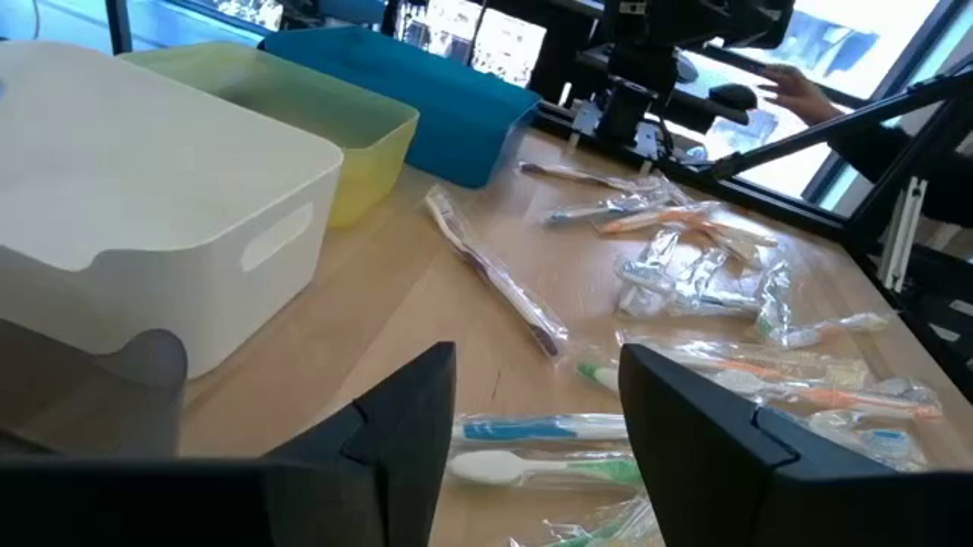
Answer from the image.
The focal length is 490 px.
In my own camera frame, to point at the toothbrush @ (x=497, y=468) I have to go down.
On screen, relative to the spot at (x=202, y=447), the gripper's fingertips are higher.
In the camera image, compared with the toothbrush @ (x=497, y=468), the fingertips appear higher.
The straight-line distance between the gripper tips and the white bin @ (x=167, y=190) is 322 millimetres.
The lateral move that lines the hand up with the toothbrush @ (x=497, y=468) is 7 millimetres to the left.
